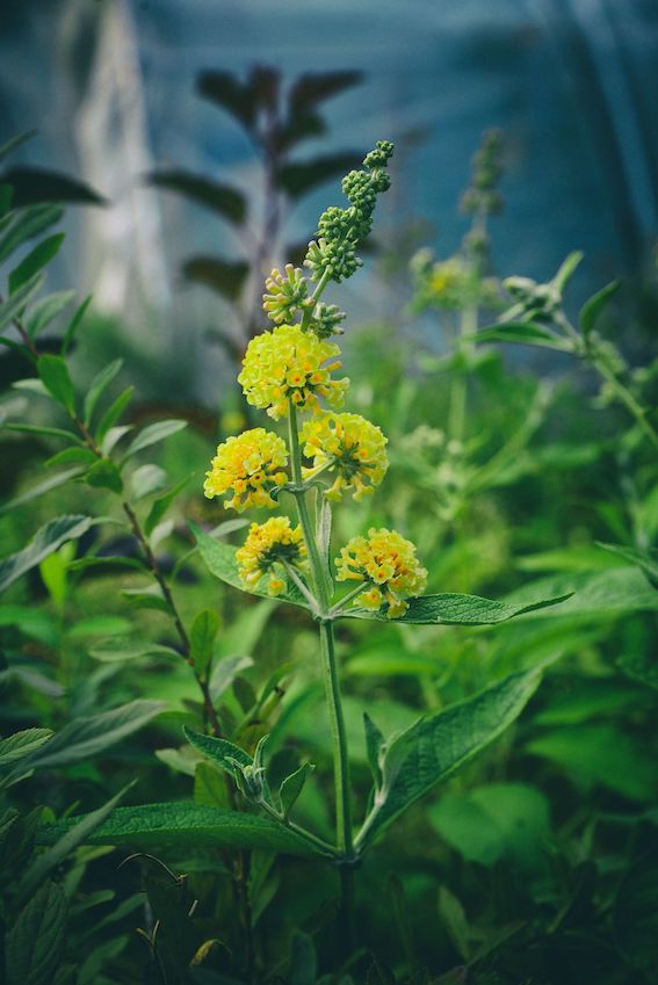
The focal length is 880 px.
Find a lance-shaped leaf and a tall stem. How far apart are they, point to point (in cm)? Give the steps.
Lance-shaped leaf: pixel (183, 831), depth: about 17.5 cm
Tall stem: pixel (330, 697), depth: about 18.9 cm
Difference across the image: about 3.7 cm
Depth difference = 18.9 - 17.5 = 1.4 cm
Distance = sqrt(difference across the image^2 + depth difference^2) = sqrt(3.7^2 + 1.4^2) = 4.0 cm
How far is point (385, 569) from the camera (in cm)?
18.1
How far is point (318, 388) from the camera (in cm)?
18.1
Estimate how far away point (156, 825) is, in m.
0.18
